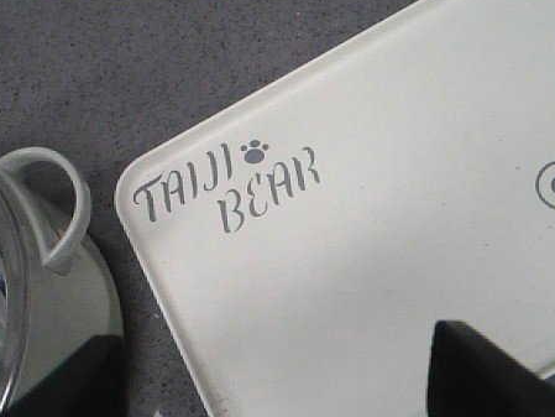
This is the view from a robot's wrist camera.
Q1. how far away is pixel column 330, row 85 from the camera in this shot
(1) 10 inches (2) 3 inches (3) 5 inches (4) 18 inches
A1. (4) 18 inches

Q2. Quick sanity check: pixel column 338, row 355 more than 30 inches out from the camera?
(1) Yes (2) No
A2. (2) No

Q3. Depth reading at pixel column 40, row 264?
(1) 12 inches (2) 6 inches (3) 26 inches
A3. (1) 12 inches

